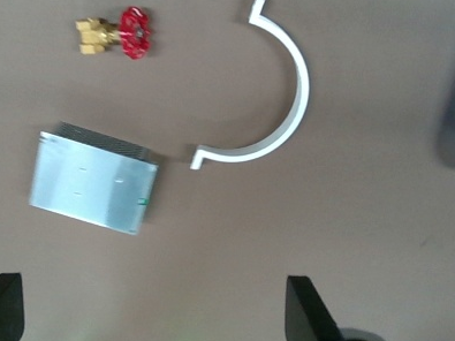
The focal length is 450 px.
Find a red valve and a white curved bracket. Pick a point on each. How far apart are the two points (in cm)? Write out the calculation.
Red valve: at (134, 22), depth ≈ 43.7 cm
White curved bracket: at (266, 145), depth ≈ 49.4 cm
Offset across the image ≈ 18.6 cm
Depth offset = 49.4 - 43.7 = 5.7 cm
Total distance = √(offset across the image² + depth offset²) = √(18.6² + 5.7²) = 19.5 cm
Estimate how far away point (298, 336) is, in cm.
13.2
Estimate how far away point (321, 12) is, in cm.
45.8
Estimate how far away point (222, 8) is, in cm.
46.3
